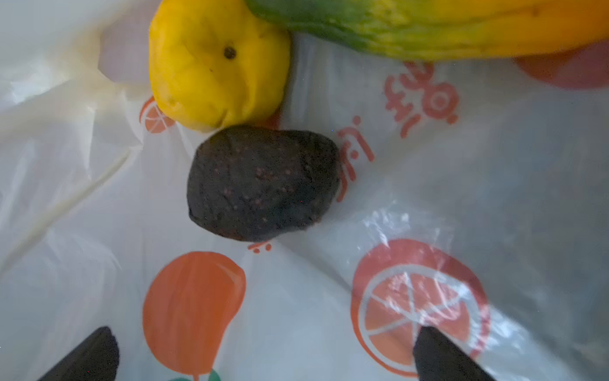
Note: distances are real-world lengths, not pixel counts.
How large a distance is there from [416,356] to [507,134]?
7.5 cm

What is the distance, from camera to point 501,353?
11.7 centimetres

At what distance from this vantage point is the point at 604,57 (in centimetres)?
9.3

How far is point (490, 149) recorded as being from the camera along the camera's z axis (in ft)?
0.36

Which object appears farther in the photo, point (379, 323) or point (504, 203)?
point (379, 323)

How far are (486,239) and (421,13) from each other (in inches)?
3.03

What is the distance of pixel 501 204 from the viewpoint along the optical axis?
11.2cm

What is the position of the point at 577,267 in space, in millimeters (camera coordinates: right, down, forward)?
(82, 22, 103)

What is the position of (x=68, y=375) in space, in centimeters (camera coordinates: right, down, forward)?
(-5.8, 4.2, 6.8)

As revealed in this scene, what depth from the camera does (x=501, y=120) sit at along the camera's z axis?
0.11m

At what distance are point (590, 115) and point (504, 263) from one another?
0.05 metres

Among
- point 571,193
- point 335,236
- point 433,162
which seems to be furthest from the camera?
point 335,236

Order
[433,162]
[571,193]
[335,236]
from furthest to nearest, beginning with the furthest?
[335,236], [433,162], [571,193]

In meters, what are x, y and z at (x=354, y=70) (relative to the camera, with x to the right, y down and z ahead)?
(0.022, -0.053, 0.138)

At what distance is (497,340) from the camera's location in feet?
0.39

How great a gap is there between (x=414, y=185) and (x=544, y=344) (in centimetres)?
6.2

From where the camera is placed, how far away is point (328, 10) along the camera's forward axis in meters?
0.10

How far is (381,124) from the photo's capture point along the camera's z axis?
0.438 ft

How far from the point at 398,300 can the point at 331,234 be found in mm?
41

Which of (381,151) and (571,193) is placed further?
(381,151)

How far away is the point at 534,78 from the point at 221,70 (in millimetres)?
116

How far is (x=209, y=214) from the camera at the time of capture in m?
0.13

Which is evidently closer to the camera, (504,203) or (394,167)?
(504,203)
